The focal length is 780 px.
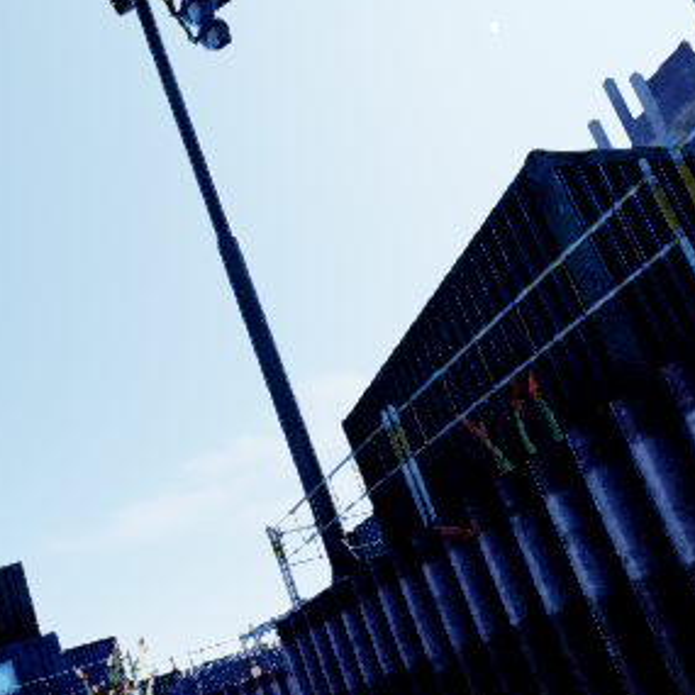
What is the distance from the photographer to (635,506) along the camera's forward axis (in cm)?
543

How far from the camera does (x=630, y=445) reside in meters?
5.31

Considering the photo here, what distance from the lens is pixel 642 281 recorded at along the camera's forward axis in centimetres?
708

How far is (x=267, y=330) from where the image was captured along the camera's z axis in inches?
474

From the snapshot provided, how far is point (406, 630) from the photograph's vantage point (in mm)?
8026

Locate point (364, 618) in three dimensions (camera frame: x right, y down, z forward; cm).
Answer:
(21, 314, 861)

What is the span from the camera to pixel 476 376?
8635 millimetres

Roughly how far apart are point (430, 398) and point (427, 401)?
5 cm

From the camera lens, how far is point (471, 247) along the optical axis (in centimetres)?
837

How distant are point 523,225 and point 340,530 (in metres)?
5.19

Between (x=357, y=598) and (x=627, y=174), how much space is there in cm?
534

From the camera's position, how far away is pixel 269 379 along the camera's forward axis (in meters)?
11.7

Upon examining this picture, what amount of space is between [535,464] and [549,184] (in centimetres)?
260

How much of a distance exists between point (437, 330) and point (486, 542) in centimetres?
323

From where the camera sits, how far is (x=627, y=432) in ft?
17.5

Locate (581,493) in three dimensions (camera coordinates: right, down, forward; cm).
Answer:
(185, 117, 590)

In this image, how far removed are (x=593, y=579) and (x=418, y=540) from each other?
88.9 inches

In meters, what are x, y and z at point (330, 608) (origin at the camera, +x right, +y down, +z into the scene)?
(-0.20, 3.30, 9.41)
